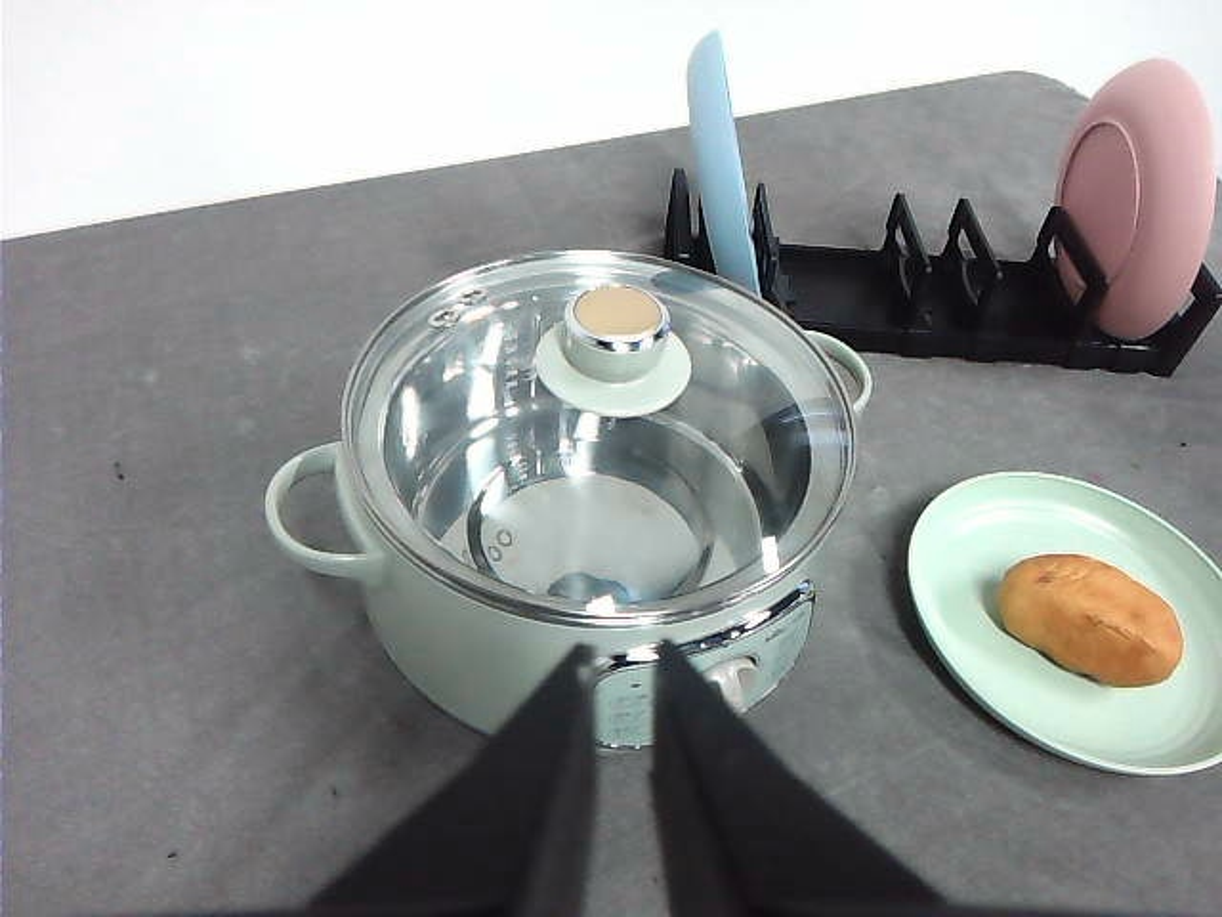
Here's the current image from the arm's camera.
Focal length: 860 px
In this photo, of the potato seen at (1089, 619) and the green plate seen at (955, 572), the more distant one is the green plate.
A string stretched from the green plate seen at (955, 572) to the potato seen at (1089, 619) would measure 0.088 m.
The physical width of the potato seen at (1089, 619) comes out to 0.064 m.
